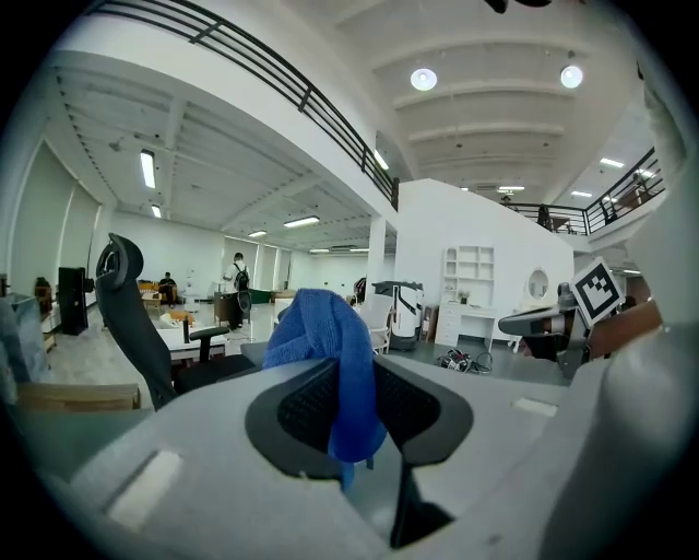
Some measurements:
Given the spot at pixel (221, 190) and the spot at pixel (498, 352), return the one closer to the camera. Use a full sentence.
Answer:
When the spot at pixel (221, 190) and the spot at pixel (498, 352) are compared by distance to the camera, the closer is the spot at pixel (498, 352).
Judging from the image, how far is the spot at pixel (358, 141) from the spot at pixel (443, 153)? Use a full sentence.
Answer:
The 3D distance between the spot at pixel (358, 141) and the spot at pixel (443, 153) comes to 4.68 m.
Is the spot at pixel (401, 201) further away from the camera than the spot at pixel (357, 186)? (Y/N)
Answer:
Y
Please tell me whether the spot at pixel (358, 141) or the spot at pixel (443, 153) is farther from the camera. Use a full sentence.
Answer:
Out of the spot at pixel (358, 141) and the spot at pixel (443, 153), the one further from the camera is the spot at pixel (443, 153).
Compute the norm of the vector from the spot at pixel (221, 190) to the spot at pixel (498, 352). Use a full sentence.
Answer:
The straight-line distance between the spot at pixel (221, 190) and the spot at pixel (498, 352) is 6.00 m.
